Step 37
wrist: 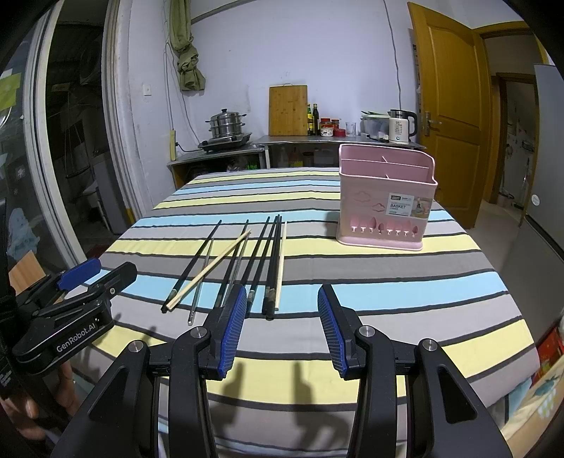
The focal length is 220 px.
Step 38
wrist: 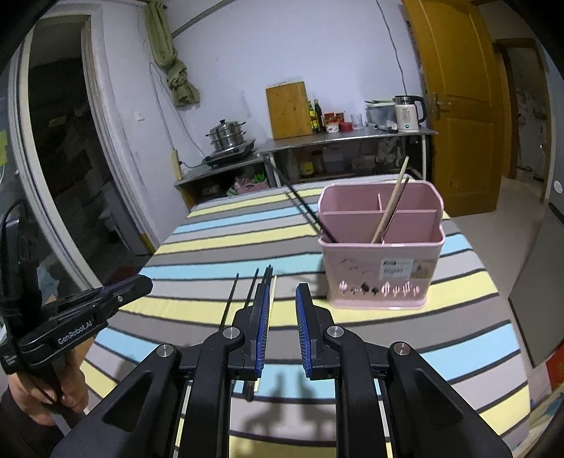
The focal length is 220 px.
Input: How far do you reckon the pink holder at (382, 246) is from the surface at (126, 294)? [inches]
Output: approximately 9.6 inches
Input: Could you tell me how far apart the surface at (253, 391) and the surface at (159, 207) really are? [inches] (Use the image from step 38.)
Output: approximately 54.2 inches
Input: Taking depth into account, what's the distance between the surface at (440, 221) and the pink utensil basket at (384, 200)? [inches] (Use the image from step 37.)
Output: approximately 7.6 inches
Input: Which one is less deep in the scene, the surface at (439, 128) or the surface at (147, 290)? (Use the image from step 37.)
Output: the surface at (147, 290)
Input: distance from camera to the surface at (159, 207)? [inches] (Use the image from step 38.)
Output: approximately 50.5 inches
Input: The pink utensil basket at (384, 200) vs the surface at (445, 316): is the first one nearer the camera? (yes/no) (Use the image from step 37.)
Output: no
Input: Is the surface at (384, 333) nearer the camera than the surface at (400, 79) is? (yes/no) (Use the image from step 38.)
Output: yes
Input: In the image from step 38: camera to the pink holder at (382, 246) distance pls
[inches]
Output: approximately 7.9 inches
